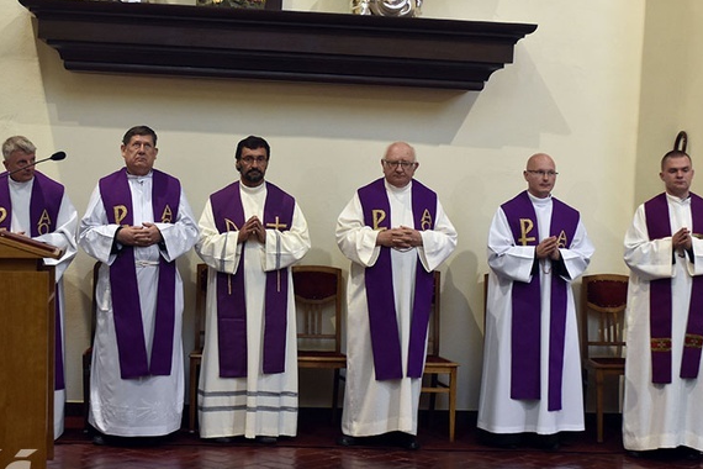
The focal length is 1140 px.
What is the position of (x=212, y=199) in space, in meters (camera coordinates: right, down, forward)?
(-0.89, -0.23, 7.33)

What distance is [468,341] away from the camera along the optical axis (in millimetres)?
8199

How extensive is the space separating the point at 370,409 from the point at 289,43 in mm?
2478

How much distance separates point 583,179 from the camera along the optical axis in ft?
27.3

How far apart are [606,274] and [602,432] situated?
1.16 meters

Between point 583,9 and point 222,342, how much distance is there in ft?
11.7

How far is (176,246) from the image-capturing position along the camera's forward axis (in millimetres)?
7027

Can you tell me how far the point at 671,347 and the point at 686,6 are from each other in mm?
2448

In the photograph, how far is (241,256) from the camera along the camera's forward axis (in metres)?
7.22

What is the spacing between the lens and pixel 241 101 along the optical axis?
7.94 metres

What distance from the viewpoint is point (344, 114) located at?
8.06 meters

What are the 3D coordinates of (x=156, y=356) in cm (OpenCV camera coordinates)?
(-121, 75, 702)

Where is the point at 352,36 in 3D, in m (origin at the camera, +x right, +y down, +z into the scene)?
(0.00, -1.33, 7.72)

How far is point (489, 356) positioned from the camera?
7.50 m

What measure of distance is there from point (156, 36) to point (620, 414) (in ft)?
13.8

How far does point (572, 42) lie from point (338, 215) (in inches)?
82.9

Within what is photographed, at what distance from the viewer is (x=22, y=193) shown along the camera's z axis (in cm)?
710

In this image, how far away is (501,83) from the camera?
8.24 meters
